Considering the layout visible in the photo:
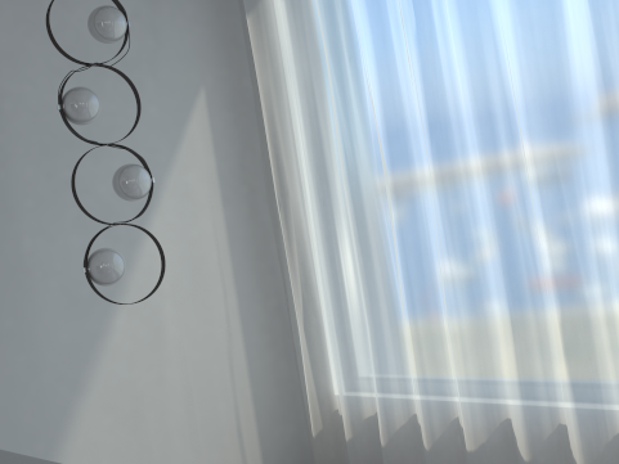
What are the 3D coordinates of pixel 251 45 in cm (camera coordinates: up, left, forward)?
(93, 29, 579)

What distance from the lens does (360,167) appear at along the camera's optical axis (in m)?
5.13

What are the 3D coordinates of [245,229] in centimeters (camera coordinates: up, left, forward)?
(1, 33, 596)

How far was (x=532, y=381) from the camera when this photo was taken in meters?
4.30

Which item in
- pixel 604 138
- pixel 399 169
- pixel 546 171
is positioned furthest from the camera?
pixel 399 169

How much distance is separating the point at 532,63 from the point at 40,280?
8.47 feet

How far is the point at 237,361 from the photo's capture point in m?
5.87

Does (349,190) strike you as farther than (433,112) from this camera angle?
Yes

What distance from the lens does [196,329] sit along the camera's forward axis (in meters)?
5.78

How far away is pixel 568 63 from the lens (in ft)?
13.0

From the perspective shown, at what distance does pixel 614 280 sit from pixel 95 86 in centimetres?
286

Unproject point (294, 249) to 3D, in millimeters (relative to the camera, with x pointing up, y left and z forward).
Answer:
(-89, 73, 5714)

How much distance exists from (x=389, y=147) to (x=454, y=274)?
0.65 metres

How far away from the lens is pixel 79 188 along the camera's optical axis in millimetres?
5545

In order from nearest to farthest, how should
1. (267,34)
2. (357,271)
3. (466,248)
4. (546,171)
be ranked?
(546,171)
(466,248)
(357,271)
(267,34)

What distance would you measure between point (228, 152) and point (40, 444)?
5.57 feet

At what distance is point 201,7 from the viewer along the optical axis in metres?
5.95

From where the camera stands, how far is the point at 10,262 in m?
5.36

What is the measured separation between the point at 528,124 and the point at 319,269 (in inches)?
70.2

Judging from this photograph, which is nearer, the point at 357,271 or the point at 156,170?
the point at 357,271

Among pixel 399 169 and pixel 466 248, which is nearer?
pixel 466 248

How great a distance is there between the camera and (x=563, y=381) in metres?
4.14

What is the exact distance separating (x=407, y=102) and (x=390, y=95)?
89 mm
